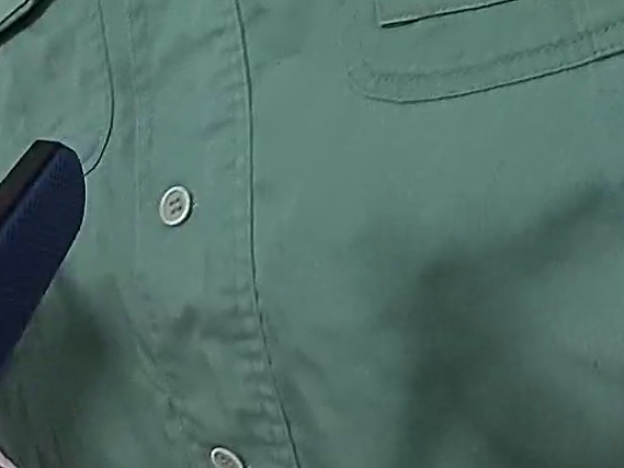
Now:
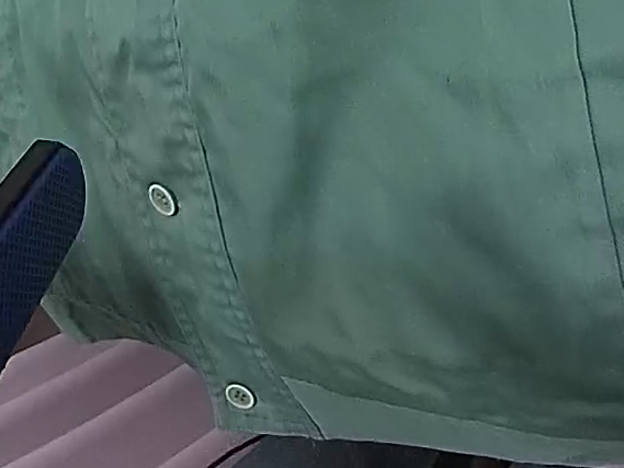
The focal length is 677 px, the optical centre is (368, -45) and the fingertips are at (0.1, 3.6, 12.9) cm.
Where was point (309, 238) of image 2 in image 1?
out of view
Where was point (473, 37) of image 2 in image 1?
out of view
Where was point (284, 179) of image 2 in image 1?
[393, 461]
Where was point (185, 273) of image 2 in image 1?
out of view
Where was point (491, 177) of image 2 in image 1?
out of view
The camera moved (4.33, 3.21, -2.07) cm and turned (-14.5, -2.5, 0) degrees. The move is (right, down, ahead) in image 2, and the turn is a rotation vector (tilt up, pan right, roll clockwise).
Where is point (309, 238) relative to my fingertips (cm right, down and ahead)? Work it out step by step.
Same point in image 1: out of view, so can't triangulate
Depth ~ 21.2 cm
Right of the camera ~ -1.9 cm
Down from the camera ~ 9.5 cm
Offset = (right, down, depth) - fingertips = (-1.9, 9.5, 21.2) - (0.1, 3.6, 12.9) = (-2.0, 5.9, 8.3) cm
Would the fingertips close on that exact spot? no
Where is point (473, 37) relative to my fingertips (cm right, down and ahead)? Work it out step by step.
Same point in image 1: out of view, so can't triangulate
Depth ~ 17.5 cm
Right of the camera = (x - centre x) * depth / focal length = (473 - 368) * 17.5 / 677 = 2.7 cm
Down from the camera = (y - centre y) * depth / focal length = (37 - (-45)) * 17.5 / 677 = 2.1 cm
Offset = (right, down, depth) - fingertips = (2.7, 2.1, 17.5) - (0.1, 3.6, 12.9) = (2.6, -1.5, 4.6) cm
Would the fingertips close on that exact spot? no
